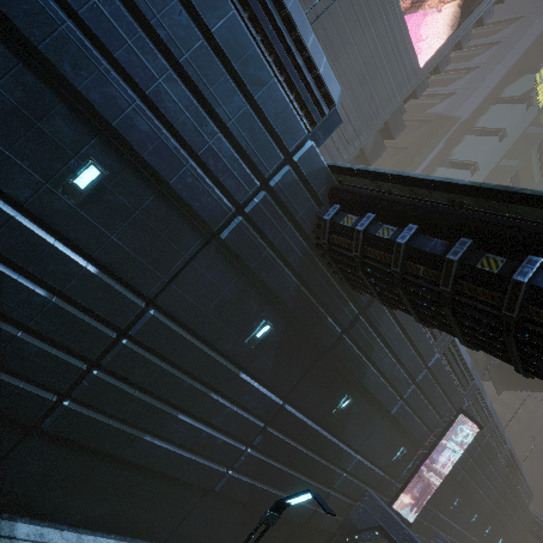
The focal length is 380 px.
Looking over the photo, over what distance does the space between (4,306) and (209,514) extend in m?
9.60

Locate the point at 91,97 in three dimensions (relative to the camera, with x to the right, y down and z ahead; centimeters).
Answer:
(-329, -319, 774)

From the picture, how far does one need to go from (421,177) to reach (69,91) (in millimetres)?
7112

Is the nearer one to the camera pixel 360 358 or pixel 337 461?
pixel 360 358

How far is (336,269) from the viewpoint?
1120 centimetres

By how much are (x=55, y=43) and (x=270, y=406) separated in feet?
34.5

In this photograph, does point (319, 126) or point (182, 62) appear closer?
point (182, 62)

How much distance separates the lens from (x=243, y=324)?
442 inches

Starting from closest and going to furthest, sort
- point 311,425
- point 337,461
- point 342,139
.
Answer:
point 311,425
point 337,461
point 342,139

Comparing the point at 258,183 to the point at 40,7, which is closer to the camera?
the point at 40,7

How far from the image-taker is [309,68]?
34.1 feet

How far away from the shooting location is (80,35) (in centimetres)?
744

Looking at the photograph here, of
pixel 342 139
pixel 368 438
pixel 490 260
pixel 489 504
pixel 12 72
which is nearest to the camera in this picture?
pixel 490 260

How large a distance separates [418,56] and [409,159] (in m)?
26.9

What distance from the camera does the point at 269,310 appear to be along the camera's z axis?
11.6 m

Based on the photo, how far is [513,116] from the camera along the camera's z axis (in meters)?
46.8

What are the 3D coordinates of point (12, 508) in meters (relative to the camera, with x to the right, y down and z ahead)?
(-6.17, 5.73, 9.41)

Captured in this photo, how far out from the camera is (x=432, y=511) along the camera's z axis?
22.7m

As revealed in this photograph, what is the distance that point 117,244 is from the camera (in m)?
8.90

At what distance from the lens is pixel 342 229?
10313 mm

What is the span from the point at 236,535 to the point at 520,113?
55.4m

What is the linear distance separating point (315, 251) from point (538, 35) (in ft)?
216

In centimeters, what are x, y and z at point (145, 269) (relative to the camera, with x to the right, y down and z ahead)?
(-292, 0, 936)
